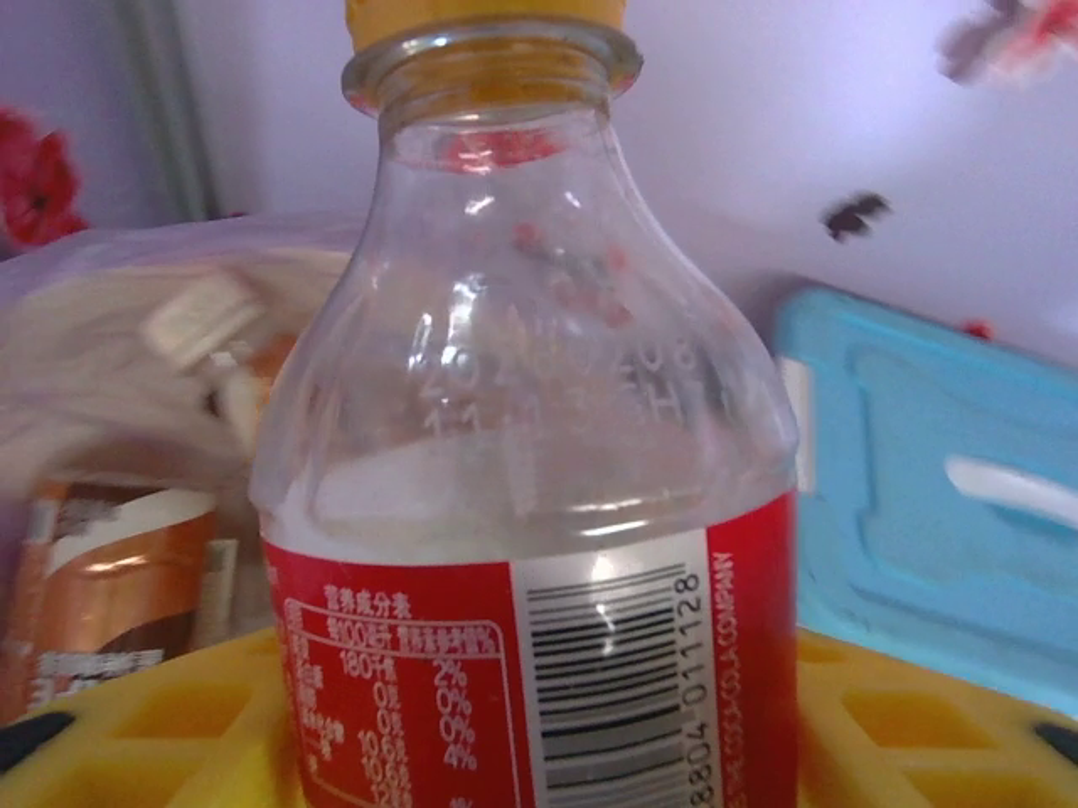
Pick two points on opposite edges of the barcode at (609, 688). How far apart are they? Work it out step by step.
Real size ≈ 1.3 cm
Endpoints: (538, 692), (681, 685)
Size in pixels = sqrt((681 - 538)^2 + (692 - 685)^2) = 143 px
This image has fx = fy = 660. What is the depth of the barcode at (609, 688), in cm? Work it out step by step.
Depth = focal length * real size / size in pixels = 660 * 1.3 / 143 = 6.0 cm
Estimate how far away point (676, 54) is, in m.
0.38
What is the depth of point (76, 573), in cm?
21.8
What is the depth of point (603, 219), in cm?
7.3
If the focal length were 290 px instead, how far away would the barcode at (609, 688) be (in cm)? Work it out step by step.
Depth = focal length * real size / size in pixels = 290 * 1.3 / 143 = 2.6 cm
